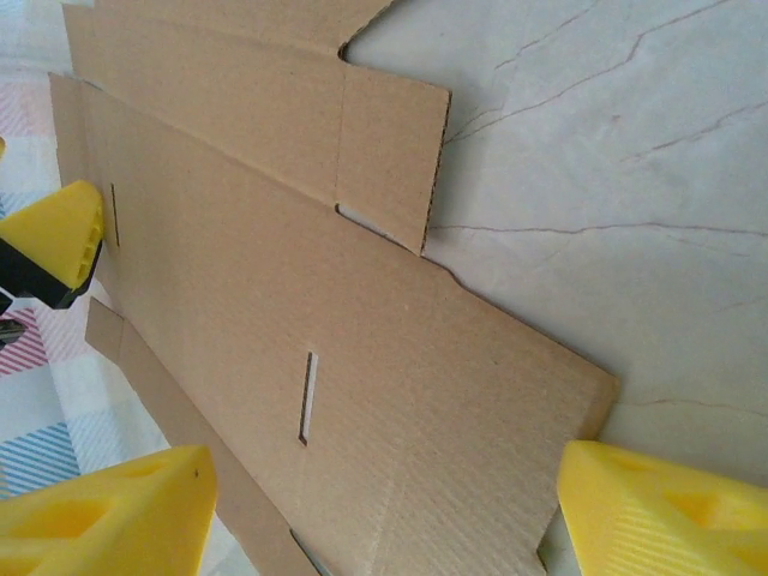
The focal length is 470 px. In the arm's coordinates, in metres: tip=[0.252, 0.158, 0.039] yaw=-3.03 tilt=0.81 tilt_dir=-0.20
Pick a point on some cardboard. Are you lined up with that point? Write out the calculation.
Cardboard: pixel (222, 126)
Where the gripper would land if lowered vertically: (469, 416)
Gap right in the image ~ -0.108 m
Gap up in the image ~ 0.075 m
Image right, in the arm's axes = (cos(yaw), sin(yaw)) = (cos(-3.03), sin(-3.03)) = (-0.994, -0.111)
Image up, in the arm's axes = (-sin(yaw), cos(yaw)) = (0.111, -0.994)
Move = gap right * image right + gap up * image up = -0.108 * (-0.994, -0.111) + 0.075 * (0.111, -0.994) = (0.116, -0.063) m
Goal = tip + move = (0.252, 0.158) + (0.116, -0.063) = (0.368, 0.095) m
Distance to move = sqrt(0.116**2 + (-0.063)**2) = 0.132 m
Lined up (within 0.02 m)? 0.132 >= 0.02, so no
